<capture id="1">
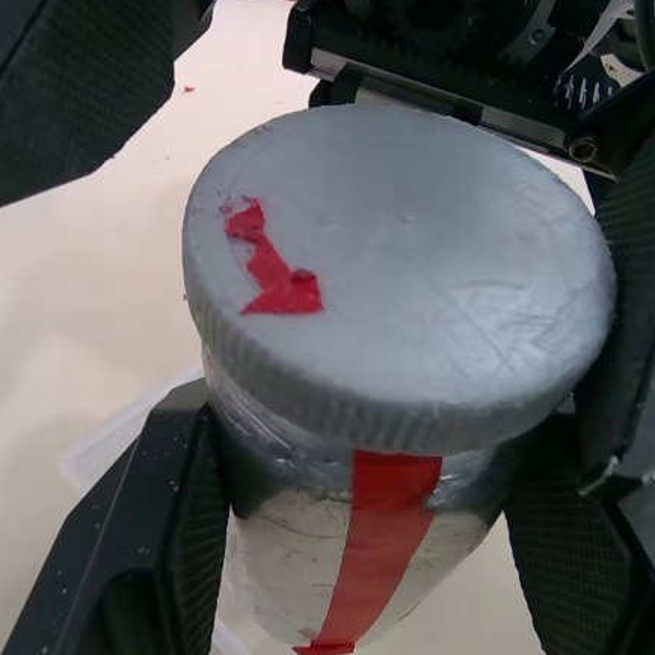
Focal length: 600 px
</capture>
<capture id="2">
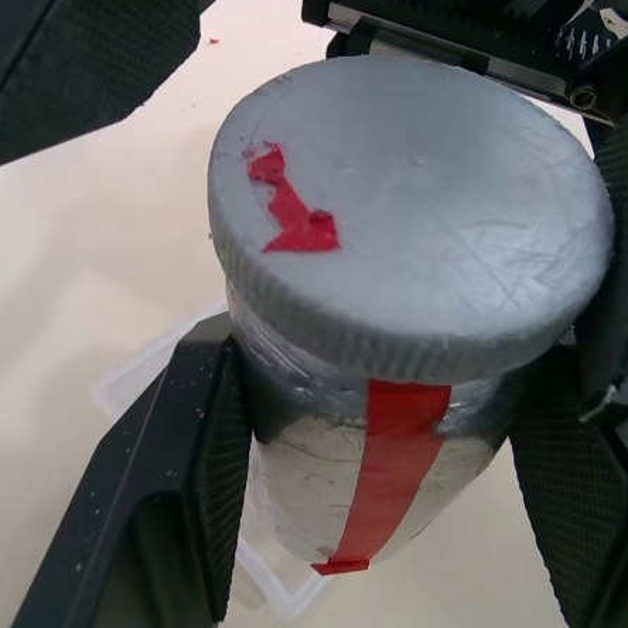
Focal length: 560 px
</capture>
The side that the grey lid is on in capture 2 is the right.
